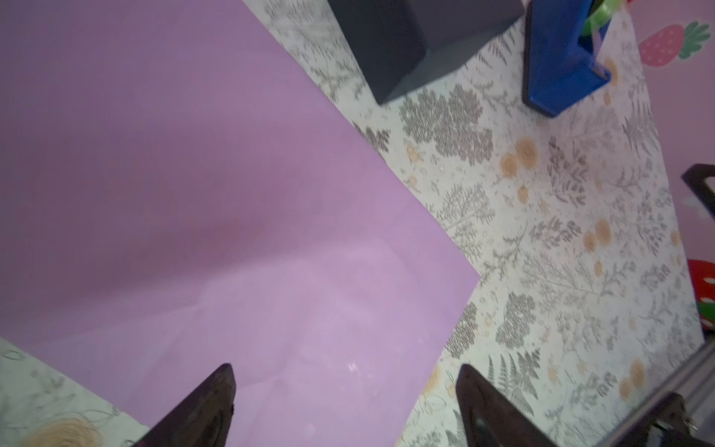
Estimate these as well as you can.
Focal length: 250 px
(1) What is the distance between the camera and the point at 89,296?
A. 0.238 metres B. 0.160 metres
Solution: B.
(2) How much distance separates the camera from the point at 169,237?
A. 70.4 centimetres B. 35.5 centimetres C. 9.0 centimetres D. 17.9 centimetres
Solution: D.
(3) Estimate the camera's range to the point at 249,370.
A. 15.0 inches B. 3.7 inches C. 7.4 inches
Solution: C.
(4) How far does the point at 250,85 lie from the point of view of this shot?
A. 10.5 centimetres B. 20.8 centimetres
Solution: B.
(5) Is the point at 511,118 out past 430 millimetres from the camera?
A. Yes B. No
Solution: B.
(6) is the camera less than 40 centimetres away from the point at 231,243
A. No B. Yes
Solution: B.
